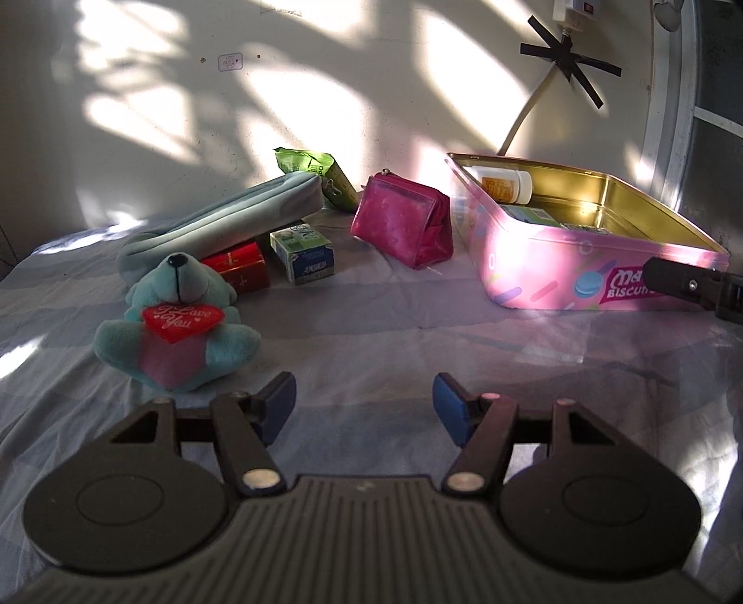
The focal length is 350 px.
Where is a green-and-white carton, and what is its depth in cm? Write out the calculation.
Location: (304, 253)
Endpoints: (279, 260), (331, 245)
Apparent size = sqrt((331 - 279)^2 + (260 - 245)^2) = 54 px
Physical size ≈ 4.6 cm
Depth = focal length * physical size / apparent size = 350 * 4.6 / 54 = 29.8 cm
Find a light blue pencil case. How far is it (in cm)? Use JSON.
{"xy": [223, 223], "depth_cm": 28.3}
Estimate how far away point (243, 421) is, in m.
0.08
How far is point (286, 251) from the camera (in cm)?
27.7
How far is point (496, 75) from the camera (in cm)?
41.2
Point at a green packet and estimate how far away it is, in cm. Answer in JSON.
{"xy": [342, 188], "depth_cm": 39.4}
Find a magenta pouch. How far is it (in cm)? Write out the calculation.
Location: (404, 228)
Endpoints: (395, 259), (422, 184)
Apparent size = sqrt((422 - 395)^2 + (259 - 184)^2) = 80 px
Physical size ≈ 7.3 cm
Depth = focal length * physical size / apparent size = 350 * 7.3 / 80 = 31.9 cm
